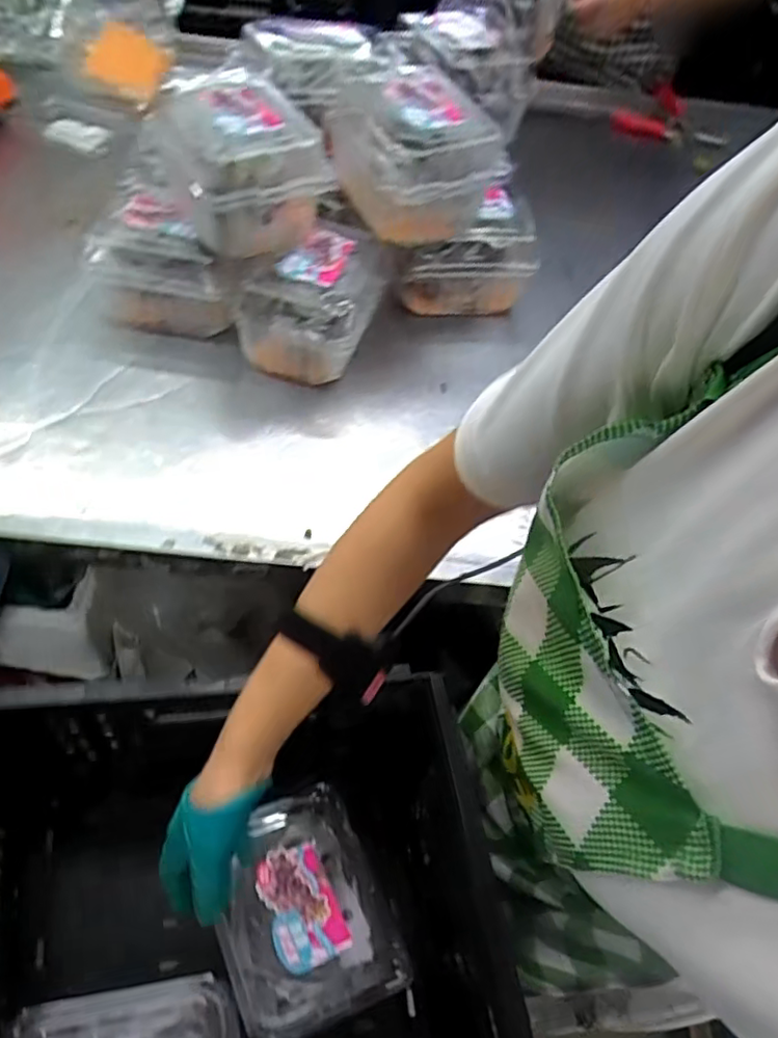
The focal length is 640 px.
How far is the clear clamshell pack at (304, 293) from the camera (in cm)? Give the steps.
Edge pixels: (348, 225), (271, 377)
Real span: about 18.9 cm
Span in pixels = sqrt((348 - 271)^2 + (377 - 225)^2) = 170 px
Depth = focal length * real span / span in pixels = 640 * 18.9 / 170 = 71.2 cm
